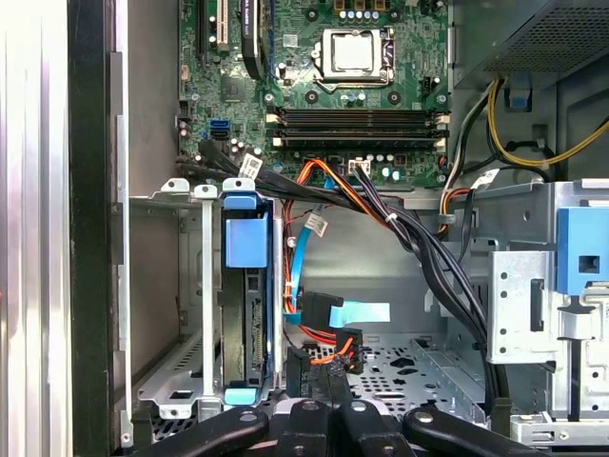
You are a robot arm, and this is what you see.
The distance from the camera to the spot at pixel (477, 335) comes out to 23.3 centimeters.
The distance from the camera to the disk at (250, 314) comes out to 20.8 centimeters.
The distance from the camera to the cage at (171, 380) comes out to 23.1 centimeters.
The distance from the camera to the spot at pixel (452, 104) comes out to 35.2 centimeters.
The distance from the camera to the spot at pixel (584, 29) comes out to 24.7 centimeters.
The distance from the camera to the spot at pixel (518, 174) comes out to 34.9 centimeters.
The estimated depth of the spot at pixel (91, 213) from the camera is 18.4 centimeters.
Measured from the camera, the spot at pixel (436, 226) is 35.2 centimeters away.
